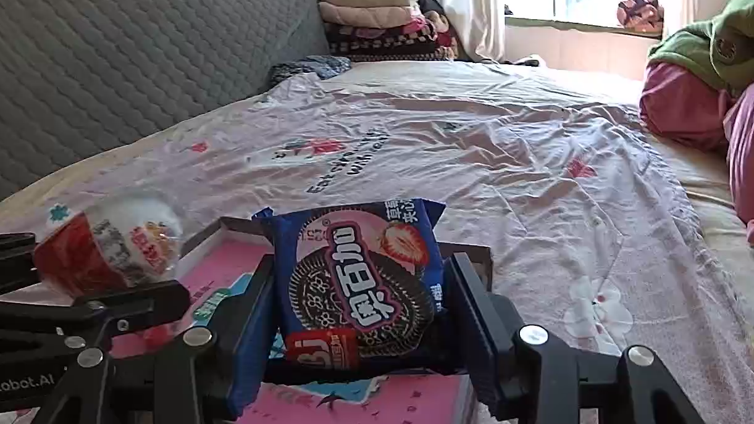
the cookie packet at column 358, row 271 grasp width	46 millimeters
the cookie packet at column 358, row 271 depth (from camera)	103 millimeters
